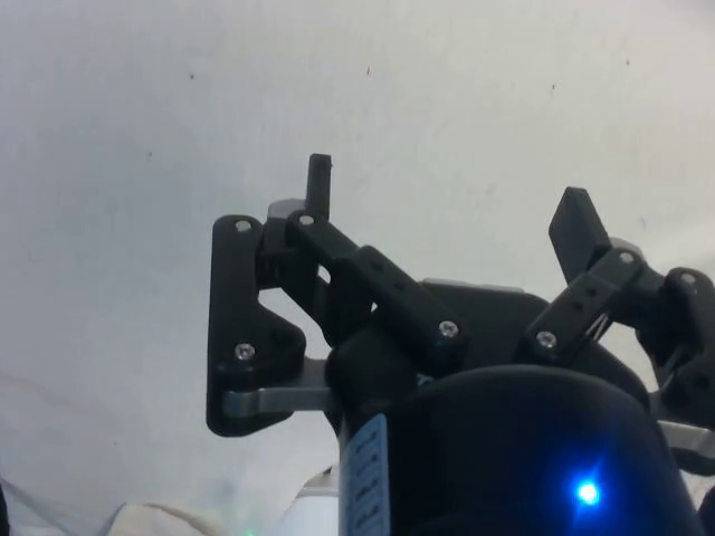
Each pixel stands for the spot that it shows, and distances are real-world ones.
Calculate the distance from the spot at pixel (398, 144) to the spot at pixel (89, 385).
37.5 cm.
Tell me how far it is between the spot at pixel (38, 183) and the spot at pixel (26, 279).
9.8 cm.
Is the spot at pixel (26, 279) nearer the camera than the spot at pixel (46, 144) is? (Y/N)
N.
For this image, is the camera closer to the spot at pixel (398, 144) or not, when compared with the spot at pixel (89, 385)? (Y/N)
Y.
Which lies at the greater depth: the spot at pixel (105, 288) or the spot at pixel (230, 145)?
The spot at pixel (105, 288).
How far away does the spot at pixel (38, 183) sit from the point where this was shot?
49.3 cm.
